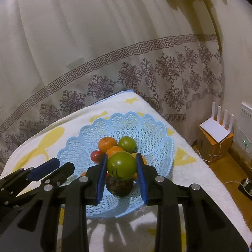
Q: Would the wooden box @ (211,147) be more than 500 mm from the camera in this shot? (yes/no)
A: yes
Q: How far into the scene is the white-and-yellow patterned towel @ (189,174), counting from the camera in mm? Just the number.
A: 156
Q: Judging by depth only, is pixel (183,79) nearer to the viewer than pixel (147,170)? (yes/no)
A: no
Q: Looking at this photo, would you say the green fruit @ (121,164) is nearer to the camera than pixel (183,65)? (yes/no)
A: yes
Q: Say how much deeper pixel (65,109) sits than pixel (57,177). Give it in mm. Just the number.
A: 424
Q: How far is the green fruit @ (121,164) located from the wooden box @ (211,147) in mm? Just the number.
A: 830
Q: From where this photo was taken, how far away is pixel (147,186) in mm? Just the number.
A: 72
Q: What is the Euclidean distance between pixel (183,65) and the white-and-yellow patterned towel @ (189,174) in mm? Just the number.
A: 612
